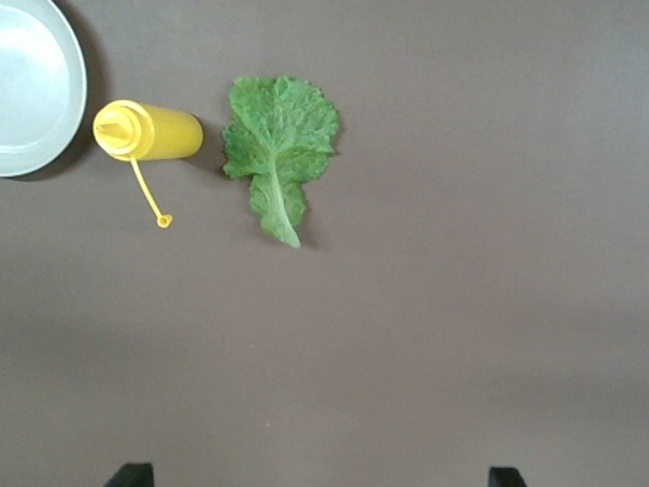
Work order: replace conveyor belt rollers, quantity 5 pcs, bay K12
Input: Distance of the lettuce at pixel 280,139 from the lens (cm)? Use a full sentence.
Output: The camera sees the lettuce at pixel 280,139 at a depth of 57.9 cm.
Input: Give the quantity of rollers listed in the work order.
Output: 5 pcs
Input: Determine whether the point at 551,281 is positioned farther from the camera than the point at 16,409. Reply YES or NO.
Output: NO
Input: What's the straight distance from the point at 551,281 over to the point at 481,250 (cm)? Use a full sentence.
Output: A string stretched from the point at 551,281 to the point at 481,250 would measure 8.3 cm.
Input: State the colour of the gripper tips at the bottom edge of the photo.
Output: The gripper tips are black.
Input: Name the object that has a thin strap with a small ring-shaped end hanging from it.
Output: A squeeze bottle
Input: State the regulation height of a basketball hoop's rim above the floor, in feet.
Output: 10 feet
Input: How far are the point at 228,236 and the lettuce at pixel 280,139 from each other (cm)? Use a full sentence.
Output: From the point at 228,236 to the lettuce at pixel 280,139 it is 12.2 cm.
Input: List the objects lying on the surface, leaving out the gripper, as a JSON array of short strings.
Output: ["plate", "squeeze bottle", "lettuce leaf"]
